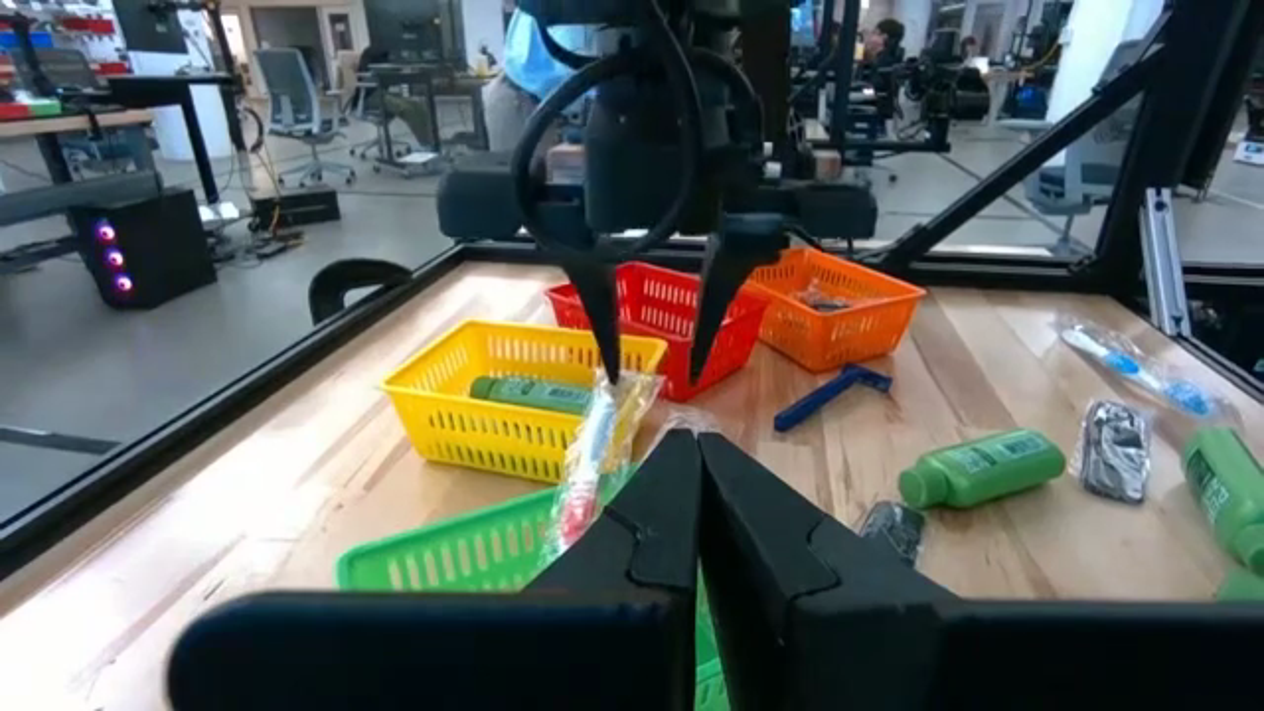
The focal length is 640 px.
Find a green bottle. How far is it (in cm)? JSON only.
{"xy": [962, 474], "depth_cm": 35.2}
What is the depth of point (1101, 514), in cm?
35.6
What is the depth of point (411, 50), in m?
4.262
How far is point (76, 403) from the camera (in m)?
2.134
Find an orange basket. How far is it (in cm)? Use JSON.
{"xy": [854, 334], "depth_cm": 50.6}
